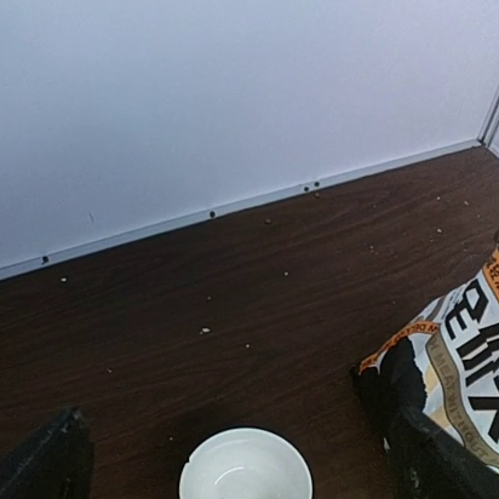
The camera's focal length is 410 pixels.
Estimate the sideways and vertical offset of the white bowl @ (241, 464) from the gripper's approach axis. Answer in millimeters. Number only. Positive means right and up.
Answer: [2, -274]
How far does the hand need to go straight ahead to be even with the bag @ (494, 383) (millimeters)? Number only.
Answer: 93
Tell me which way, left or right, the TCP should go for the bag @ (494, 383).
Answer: right
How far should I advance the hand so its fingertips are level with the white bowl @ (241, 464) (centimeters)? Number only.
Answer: 16.2
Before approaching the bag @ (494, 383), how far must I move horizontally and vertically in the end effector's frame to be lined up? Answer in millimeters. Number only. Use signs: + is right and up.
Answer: [166, -98]
